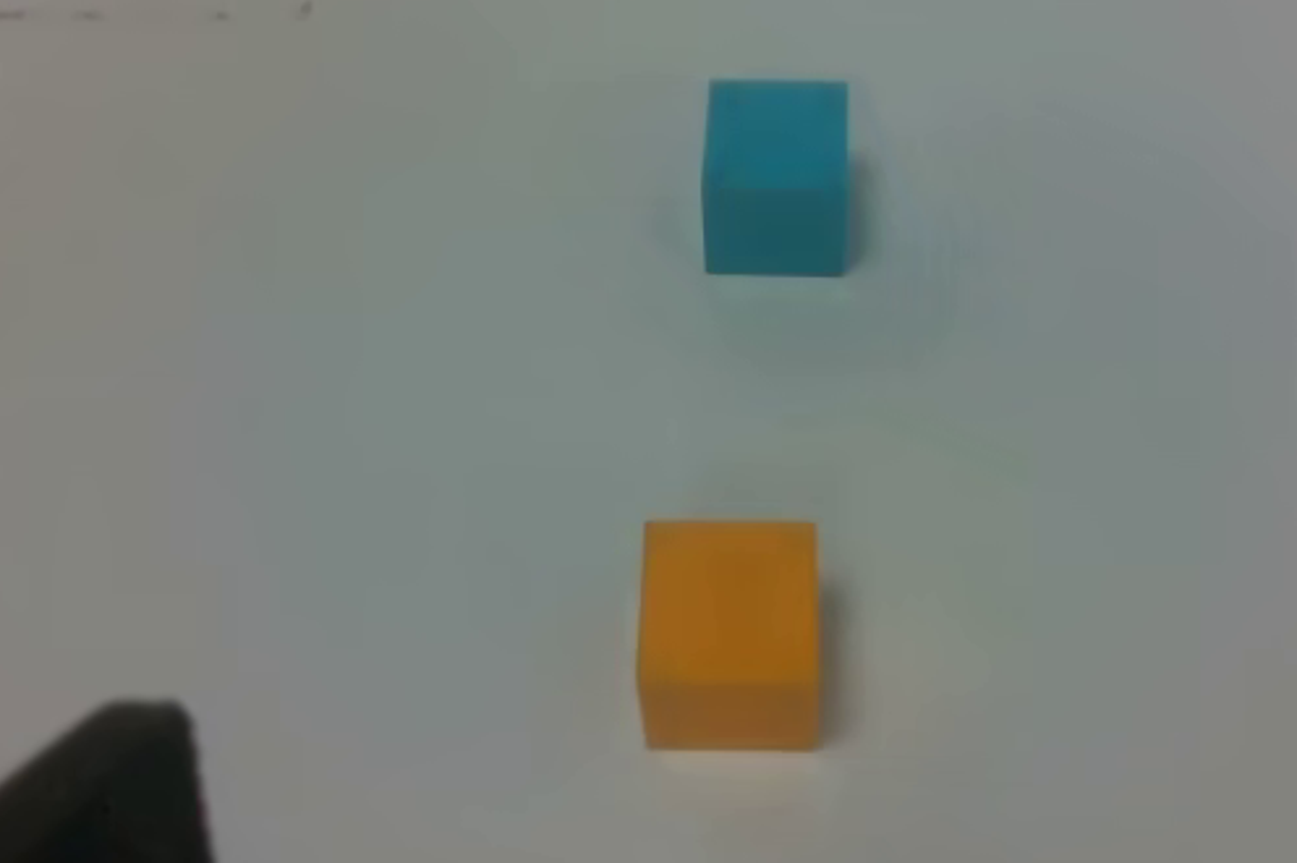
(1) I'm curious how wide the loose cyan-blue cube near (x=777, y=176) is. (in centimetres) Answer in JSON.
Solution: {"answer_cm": 3.5}
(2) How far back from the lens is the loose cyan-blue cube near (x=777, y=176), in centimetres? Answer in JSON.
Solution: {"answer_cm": 38.8}
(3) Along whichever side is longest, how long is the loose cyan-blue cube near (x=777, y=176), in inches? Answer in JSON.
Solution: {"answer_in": 1.9}
